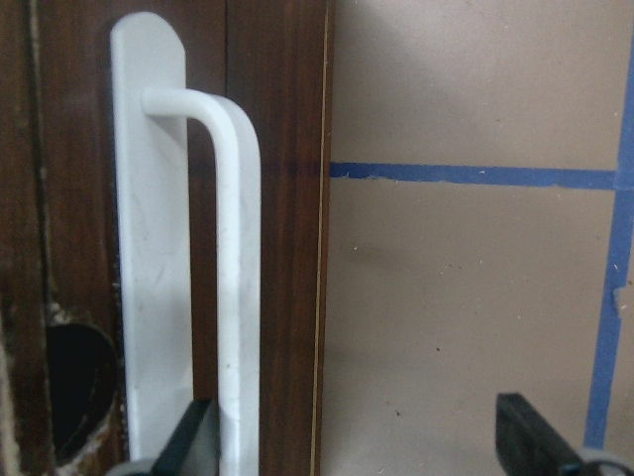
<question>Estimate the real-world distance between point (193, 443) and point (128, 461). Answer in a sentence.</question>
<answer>Point (193, 443) and point (128, 461) are 41 millimeters apart.</answer>
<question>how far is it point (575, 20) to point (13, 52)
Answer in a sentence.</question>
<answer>As the crow flies, point (575, 20) to point (13, 52) is 244 millimeters.</answer>
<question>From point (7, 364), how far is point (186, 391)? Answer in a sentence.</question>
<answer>The distance separating point (7, 364) and point (186, 391) is roughly 66 millimeters.</answer>
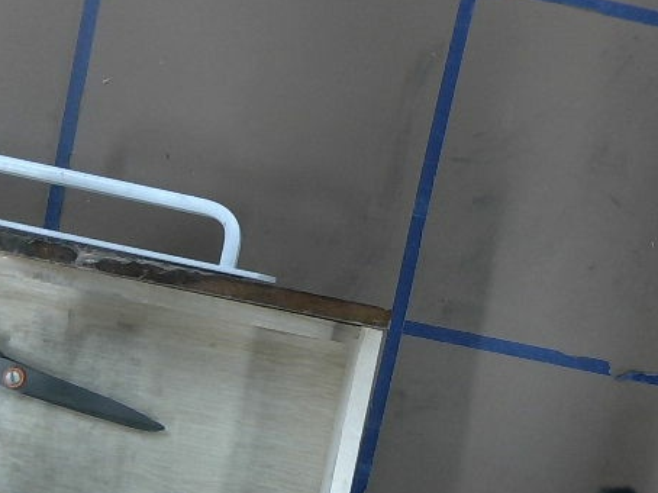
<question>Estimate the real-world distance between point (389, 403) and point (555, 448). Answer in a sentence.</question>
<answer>Point (389, 403) and point (555, 448) are 125 millimeters apart.</answer>
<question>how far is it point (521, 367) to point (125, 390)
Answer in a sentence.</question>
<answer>As the crow flies, point (521, 367) to point (125, 390) is 271 millimeters.</answer>
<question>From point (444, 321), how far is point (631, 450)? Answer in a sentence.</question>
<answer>The distance separating point (444, 321) and point (631, 450) is roughly 167 millimeters.</answer>
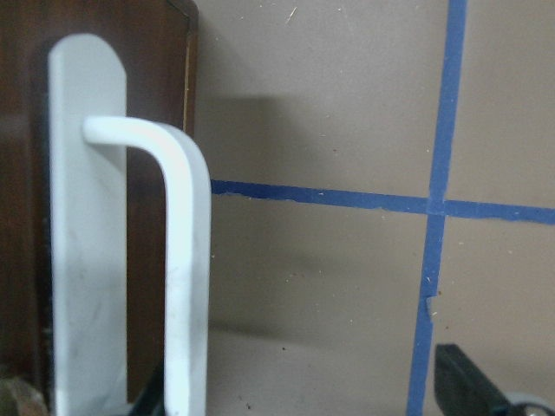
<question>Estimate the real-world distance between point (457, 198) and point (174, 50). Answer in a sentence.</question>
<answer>Point (457, 198) and point (174, 50) are 190 millimeters apart.</answer>
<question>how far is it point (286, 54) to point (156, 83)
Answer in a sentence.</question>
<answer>As the crow flies, point (286, 54) to point (156, 83) is 85 millimeters.</answer>
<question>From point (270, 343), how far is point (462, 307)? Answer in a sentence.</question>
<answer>The distance separating point (270, 343) and point (462, 307) is roughly 127 millimeters.</answer>
